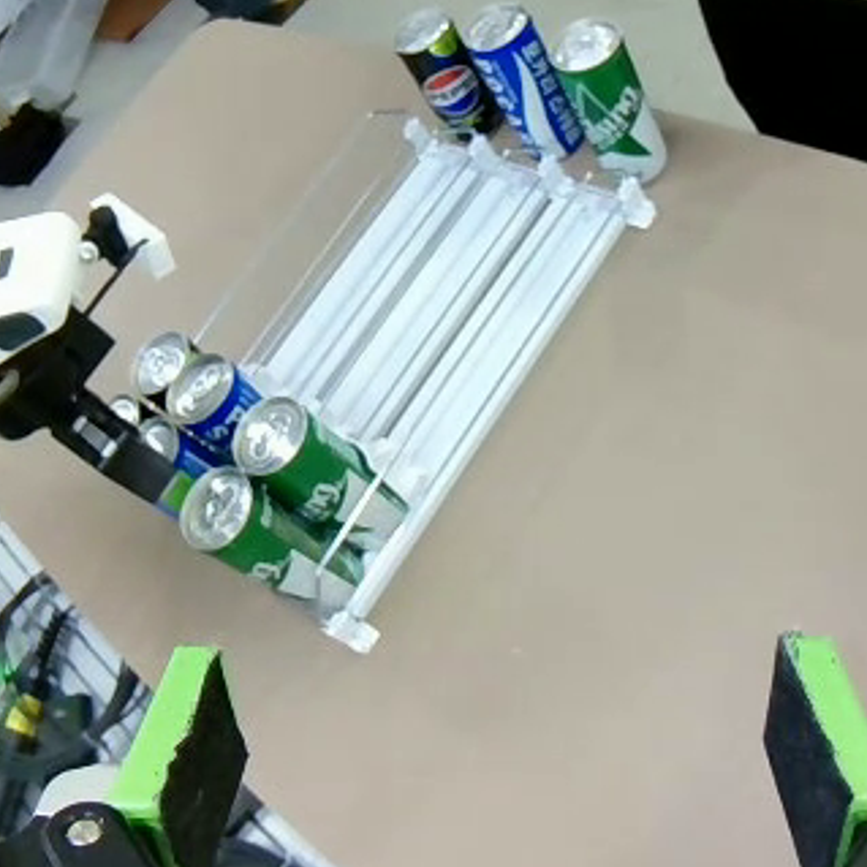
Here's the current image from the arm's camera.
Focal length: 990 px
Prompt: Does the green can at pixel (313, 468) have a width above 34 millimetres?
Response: yes

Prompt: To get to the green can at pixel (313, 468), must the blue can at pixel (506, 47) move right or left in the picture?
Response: left

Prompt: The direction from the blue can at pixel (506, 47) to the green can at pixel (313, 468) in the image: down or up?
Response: down

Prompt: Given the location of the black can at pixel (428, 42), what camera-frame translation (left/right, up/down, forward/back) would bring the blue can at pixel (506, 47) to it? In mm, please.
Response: 63 millimetres to the left, 25 millimetres up, 61 millimetres forward

